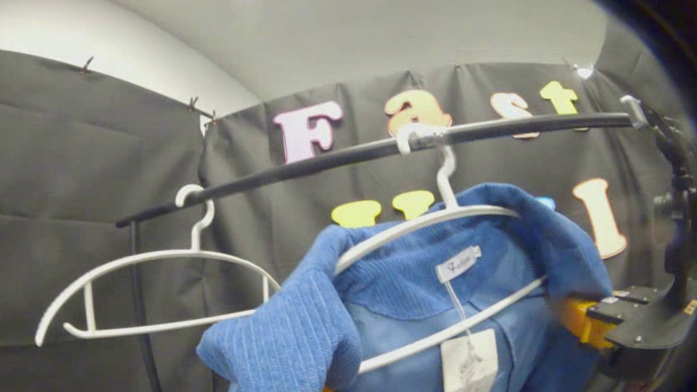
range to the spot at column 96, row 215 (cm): 63.3
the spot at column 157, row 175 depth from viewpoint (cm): 92.7
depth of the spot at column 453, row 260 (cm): 22.9
